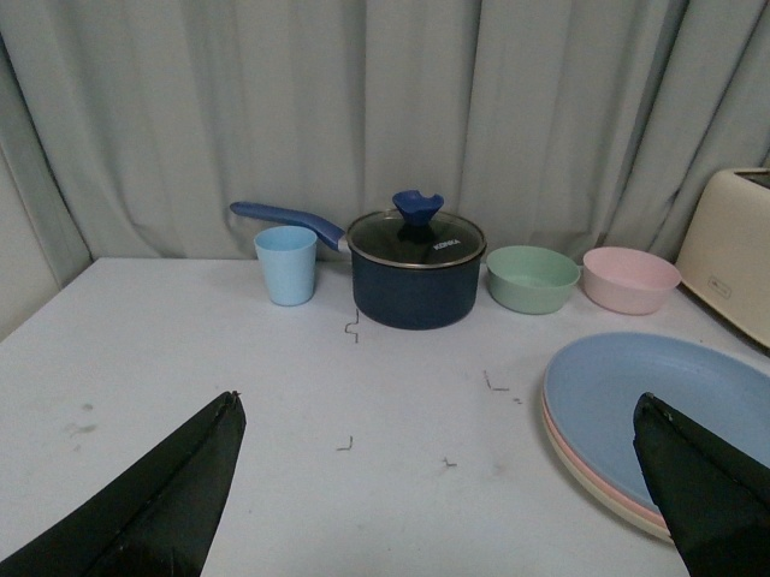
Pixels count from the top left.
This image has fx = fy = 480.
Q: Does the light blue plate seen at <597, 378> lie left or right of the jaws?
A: Right.
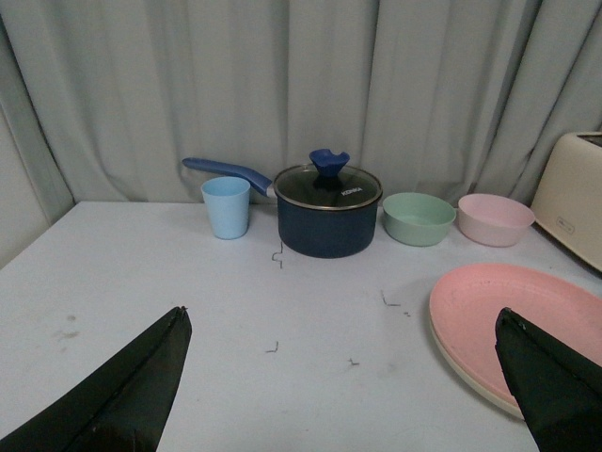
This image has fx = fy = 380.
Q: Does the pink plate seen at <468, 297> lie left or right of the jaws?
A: Right.
